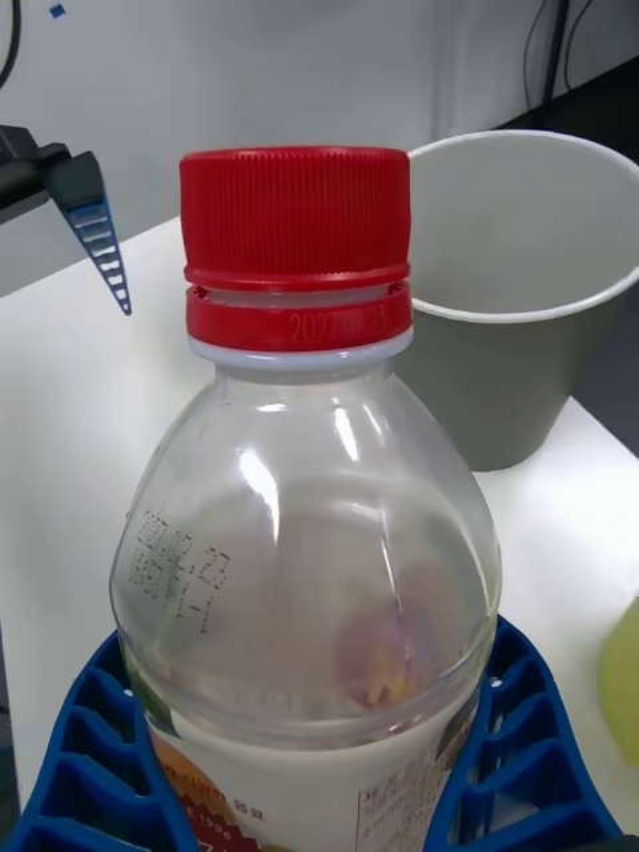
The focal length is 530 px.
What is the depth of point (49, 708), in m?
0.438
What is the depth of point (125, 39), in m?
1.301
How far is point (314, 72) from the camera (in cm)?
158.3
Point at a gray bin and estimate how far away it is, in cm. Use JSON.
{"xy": [518, 372], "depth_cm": 35.3}
